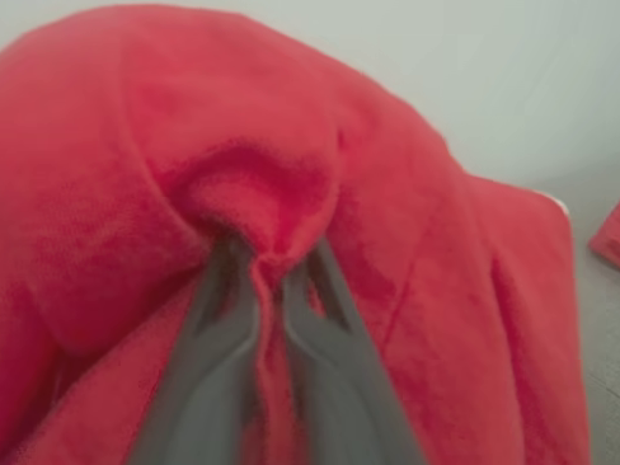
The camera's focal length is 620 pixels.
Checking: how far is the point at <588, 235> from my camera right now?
624mm
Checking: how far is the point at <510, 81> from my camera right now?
899mm
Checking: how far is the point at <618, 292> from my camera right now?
536mm
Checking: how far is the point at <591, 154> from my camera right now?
1121mm
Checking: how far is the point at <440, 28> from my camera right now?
773mm
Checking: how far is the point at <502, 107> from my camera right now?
913mm
